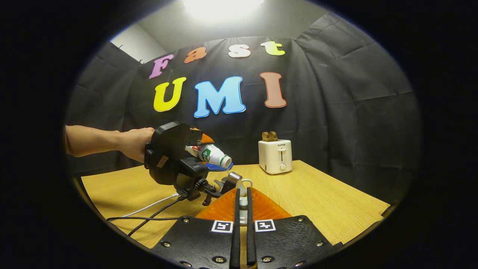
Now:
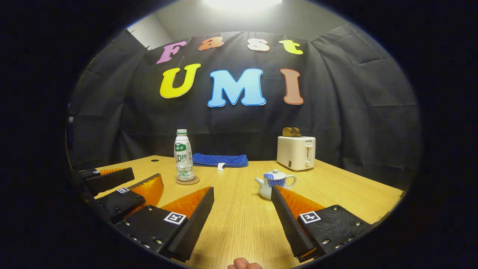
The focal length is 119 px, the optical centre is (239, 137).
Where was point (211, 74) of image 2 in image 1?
[196, 86]
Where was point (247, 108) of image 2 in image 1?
[229, 116]
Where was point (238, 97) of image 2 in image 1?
[219, 107]
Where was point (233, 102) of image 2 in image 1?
[215, 112]
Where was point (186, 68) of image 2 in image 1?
[174, 82]
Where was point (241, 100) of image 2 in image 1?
[223, 109]
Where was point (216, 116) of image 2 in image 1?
[201, 126]
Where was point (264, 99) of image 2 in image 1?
[244, 106]
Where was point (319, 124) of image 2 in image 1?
[304, 124]
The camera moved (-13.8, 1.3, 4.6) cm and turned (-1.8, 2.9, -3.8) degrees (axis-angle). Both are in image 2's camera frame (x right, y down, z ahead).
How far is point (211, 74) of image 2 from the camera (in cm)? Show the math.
In image 1: (196, 86)
Lens distortion: too large to triangulate
Depth by eye ≈ 67.8 cm
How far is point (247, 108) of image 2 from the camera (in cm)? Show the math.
In image 1: (229, 116)
Lens distortion: too large to triangulate
Depth by eye ≈ 68.0 cm
